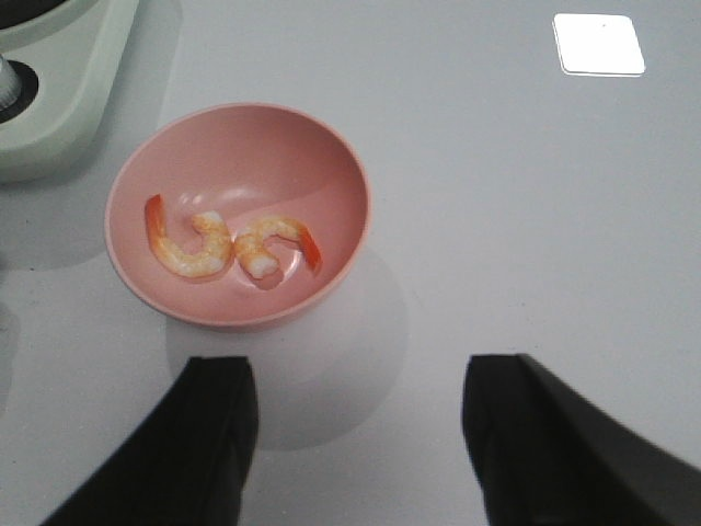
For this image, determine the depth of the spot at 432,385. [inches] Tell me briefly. Around 11.6 inches.
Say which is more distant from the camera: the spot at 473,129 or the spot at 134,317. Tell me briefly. The more distant is the spot at 473,129.
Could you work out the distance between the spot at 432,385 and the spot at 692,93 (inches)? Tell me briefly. ~11.7 inches
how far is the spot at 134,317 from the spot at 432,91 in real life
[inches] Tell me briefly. They're about 10.0 inches apart.
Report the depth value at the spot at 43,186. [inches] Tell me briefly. The depth is 13.8 inches.
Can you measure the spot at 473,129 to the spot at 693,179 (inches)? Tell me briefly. ~5.8 inches
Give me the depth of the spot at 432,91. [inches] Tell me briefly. It's about 15.6 inches away.
